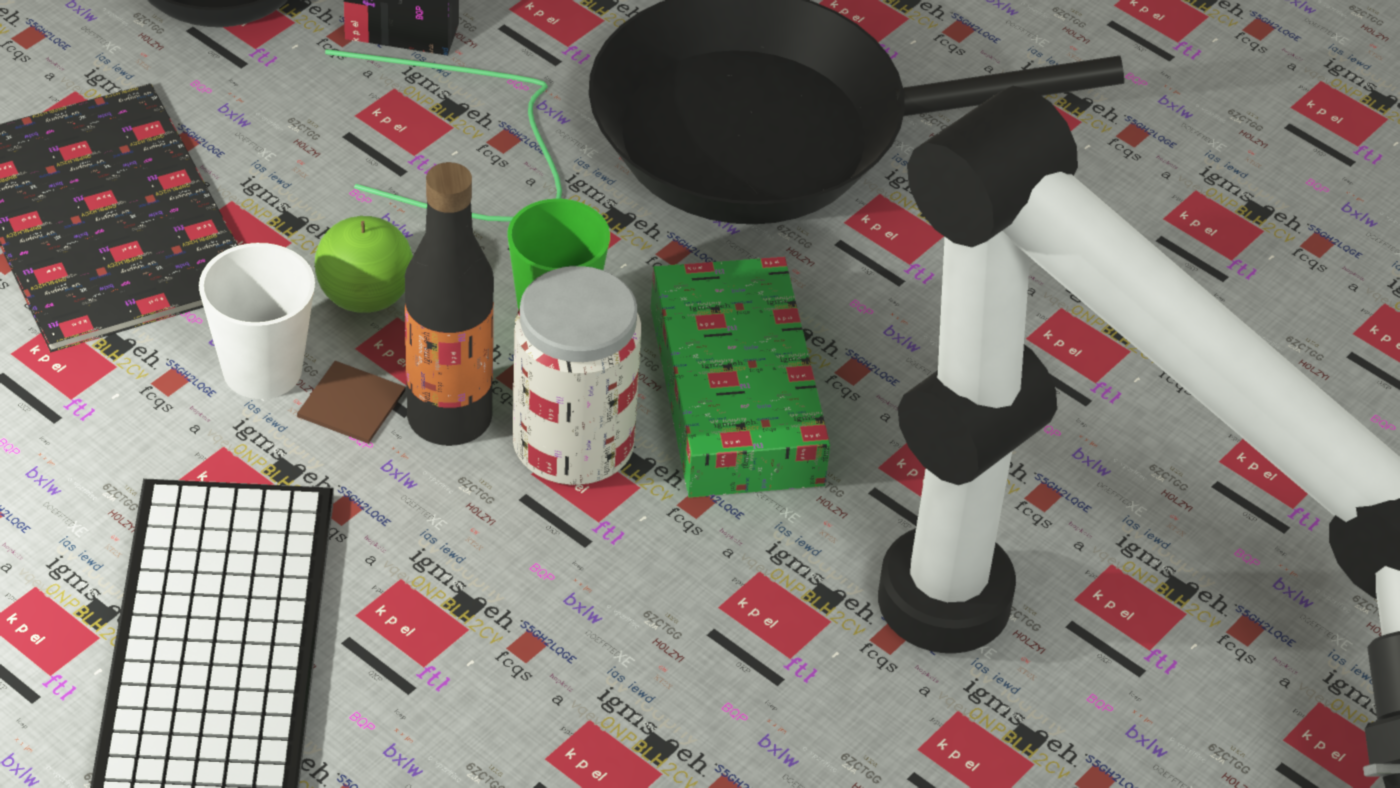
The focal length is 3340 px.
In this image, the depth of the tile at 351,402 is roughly 2.35 m.
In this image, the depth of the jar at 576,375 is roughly 2.23 m.
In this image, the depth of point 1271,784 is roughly 2.18 m.
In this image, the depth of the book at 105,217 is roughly 2.45 m.
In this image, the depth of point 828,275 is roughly 2.47 m.
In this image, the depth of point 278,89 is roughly 2.57 m.
